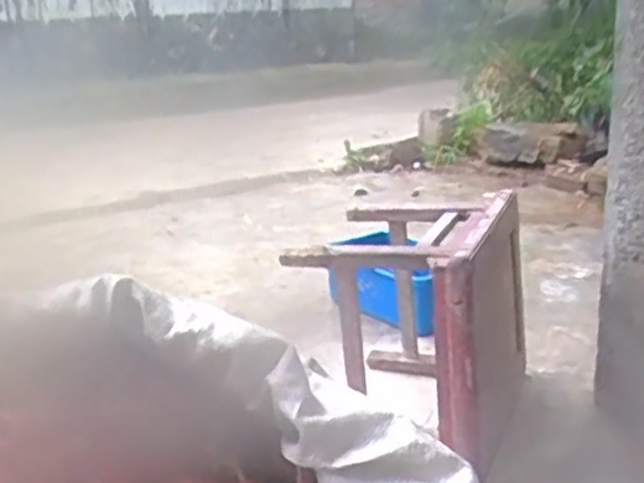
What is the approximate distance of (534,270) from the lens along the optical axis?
6.722 ft

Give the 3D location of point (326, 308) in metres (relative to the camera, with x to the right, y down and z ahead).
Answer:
(0.010, 0.160, 1.819)

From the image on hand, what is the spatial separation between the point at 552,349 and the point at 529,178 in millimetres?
1067

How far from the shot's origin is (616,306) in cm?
126.9

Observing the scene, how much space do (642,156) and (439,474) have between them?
83.8 centimetres

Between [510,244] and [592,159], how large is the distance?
110.1 centimetres

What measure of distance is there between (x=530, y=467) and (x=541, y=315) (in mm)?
592

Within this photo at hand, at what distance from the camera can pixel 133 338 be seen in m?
0.54

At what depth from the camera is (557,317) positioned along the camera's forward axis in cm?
179.8

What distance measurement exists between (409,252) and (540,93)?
4.586 feet

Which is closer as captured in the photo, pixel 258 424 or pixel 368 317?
pixel 258 424

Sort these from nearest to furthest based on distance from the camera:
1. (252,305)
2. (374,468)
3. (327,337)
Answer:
(374,468) → (327,337) → (252,305)

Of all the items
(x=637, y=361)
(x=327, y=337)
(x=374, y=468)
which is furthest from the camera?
(x=327, y=337)

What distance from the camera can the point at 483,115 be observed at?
2.70 m

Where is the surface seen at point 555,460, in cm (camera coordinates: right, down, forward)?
(40.2, 37.6, 132.0)

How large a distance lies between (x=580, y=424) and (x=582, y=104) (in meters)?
1.15

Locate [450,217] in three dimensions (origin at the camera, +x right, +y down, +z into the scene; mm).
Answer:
(225, -42, 1346)

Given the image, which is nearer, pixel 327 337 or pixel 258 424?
pixel 258 424

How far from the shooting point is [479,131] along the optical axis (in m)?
2.68

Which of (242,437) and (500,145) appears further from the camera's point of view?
(500,145)

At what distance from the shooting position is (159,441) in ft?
1.79

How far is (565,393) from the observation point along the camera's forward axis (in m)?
1.46

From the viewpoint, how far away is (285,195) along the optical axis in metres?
2.98
